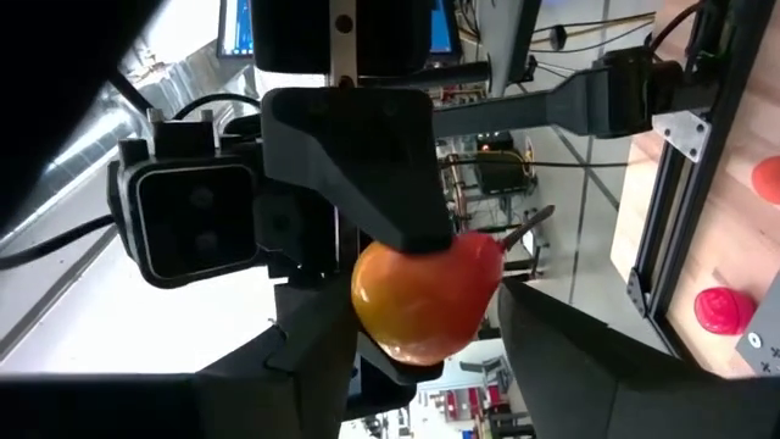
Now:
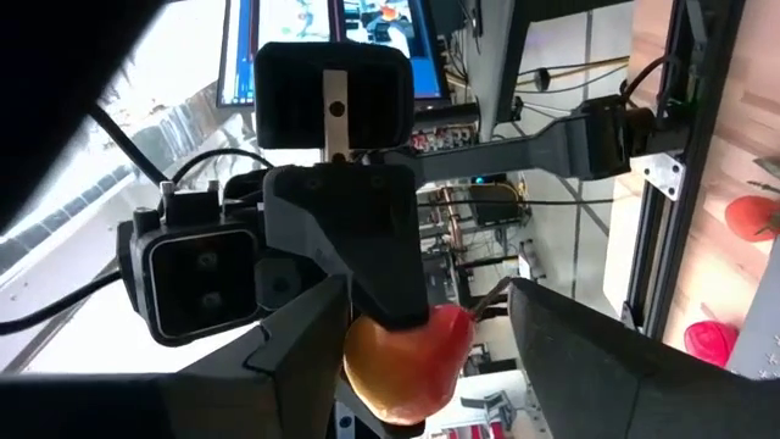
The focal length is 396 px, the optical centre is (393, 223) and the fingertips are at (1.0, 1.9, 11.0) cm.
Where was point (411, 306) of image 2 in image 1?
[429, 230]
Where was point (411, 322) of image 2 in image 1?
[430, 246]
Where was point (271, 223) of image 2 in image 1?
[269, 152]
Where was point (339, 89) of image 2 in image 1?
[347, 8]
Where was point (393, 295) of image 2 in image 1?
[408, 220]
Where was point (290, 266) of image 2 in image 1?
[291, 204]
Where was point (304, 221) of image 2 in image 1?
[307, 147]
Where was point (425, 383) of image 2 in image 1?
[444, 317]
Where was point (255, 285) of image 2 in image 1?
[254, 225]
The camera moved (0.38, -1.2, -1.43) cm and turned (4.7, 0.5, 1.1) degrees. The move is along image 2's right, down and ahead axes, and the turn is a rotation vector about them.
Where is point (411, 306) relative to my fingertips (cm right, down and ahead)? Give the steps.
Match in image 1: (429, 230)
Lens distortion: small
Without the rotation = (429, 230) rotated by (-4.7, -0.5, -1.1) degrees = (426, 262)
Parallax in y = 262 - 306 = -44 px
Pixels from centre = 262 - 223 = 39 px
Depth = (focal length * move down - pixels from centre * move ahead) / parallax = (396 * (-1.2) - 39 * (-1.43)) / (-44) = (-475.2 - (-55.77)) / (-44) = -419.43 / (-44) = 9.5 cm
Right of the camera = (x - centre x) * depth / focal length = (411 - 393) * 9.5 / 396 = 0.4 cm
Down from the camera = (y - centre y) * depth / focal length = (306 - 223) * 9.5 / 396 = 2.0 cm
From the fingertips = (right, down, depth) - fingertips = (0.4, 2.0, 9.5) - (1.0, 1.9, 11.0) = (-0.6, 0.1, -1.5) cm
Between the fingers? yes
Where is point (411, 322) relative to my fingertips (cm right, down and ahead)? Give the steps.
Match in image 1: (430, 246)
Lens distortion: small
Without the rotation = (430, 246) rotated by (-4.7, -0.5, -1.1) degrees = (428, 278)
Parallax in y = 278 - 322 = -44 px
Pixels from centre = 278 - 223 = 55 px
Depth = (focal length * move down - pixels from centre * move ahead) / parallax = (396 * (-1.2) - 55 * (-1.43)) / (-44) = (-475.2 - (-78.65)) / (-44) = -396.55 / (-44) = 9.0 cm
Right of the camera = (x - centre x) * depth / focal length = (411 - 393) * 9.0 / 396 = 0.4 cm
Down from the camera = (y - centre y) * depth / focal length = (322 - 223) * 9.0 / 396 = 2.2 cm
From the fingertips = (right, down, depth) - fingertips = (0.4, 2.2, 9.0) - (1.0, 1.9, 11.0) = (-0.6, 0.3, -2.0) cm
Between the fingers? yes
